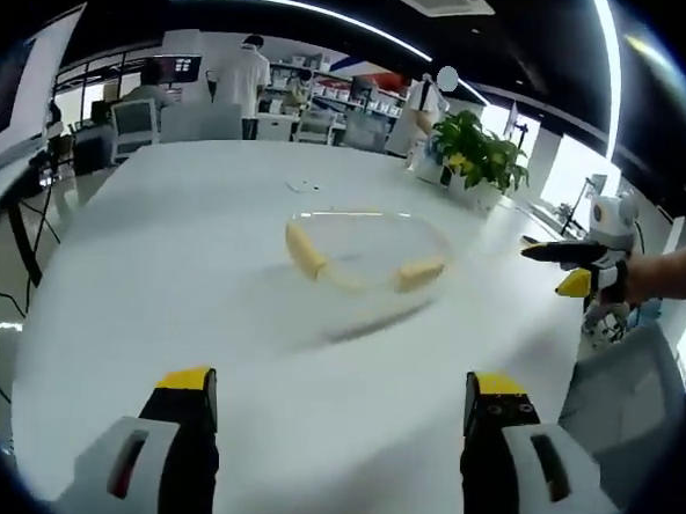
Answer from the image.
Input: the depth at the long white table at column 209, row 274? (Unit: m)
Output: 0.238 m.
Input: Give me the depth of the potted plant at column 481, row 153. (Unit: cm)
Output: Estimated at 67.4 cm.
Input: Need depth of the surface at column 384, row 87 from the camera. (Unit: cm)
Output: It's about 470.3 cm away.
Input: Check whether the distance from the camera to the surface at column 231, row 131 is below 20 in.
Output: no
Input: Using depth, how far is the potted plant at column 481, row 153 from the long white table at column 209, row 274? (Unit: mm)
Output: 833 mm
